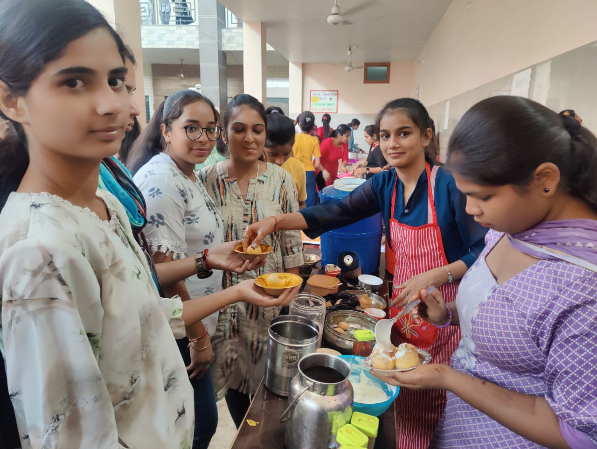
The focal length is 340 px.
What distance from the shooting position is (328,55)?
9117mm

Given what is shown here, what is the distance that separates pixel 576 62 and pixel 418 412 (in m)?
2.09

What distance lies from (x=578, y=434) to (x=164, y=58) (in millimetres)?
12775

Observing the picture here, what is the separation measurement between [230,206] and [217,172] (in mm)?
226

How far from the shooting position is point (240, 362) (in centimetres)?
176

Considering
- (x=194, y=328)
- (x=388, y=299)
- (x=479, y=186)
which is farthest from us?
(x=388, y=299)

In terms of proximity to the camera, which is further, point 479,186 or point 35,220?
point 479,186

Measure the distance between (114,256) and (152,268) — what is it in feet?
1.46

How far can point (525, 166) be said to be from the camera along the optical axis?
842 mm

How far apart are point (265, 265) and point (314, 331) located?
706 millimetres

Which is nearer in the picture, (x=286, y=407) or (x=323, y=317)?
(x=286, y=407)

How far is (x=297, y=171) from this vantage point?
3.20 m

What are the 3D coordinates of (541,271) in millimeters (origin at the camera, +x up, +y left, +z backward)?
(-117, -607, -845)

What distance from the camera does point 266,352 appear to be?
1.75 meters

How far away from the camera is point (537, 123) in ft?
2.81

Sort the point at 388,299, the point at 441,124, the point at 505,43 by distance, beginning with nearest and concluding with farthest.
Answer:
the point at 388,299 < the point at 505,43 < the point at 441,124

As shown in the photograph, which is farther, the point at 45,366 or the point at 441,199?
the point at 441,199

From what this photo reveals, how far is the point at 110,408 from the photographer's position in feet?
2.05

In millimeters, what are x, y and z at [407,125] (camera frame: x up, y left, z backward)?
(481, -531, -1651)

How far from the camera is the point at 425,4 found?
525 centimetres

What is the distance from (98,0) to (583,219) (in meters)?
3.48

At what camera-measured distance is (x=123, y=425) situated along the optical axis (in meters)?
0.69

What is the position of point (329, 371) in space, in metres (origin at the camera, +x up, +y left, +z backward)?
(-0.43, -0.09, -0.98)
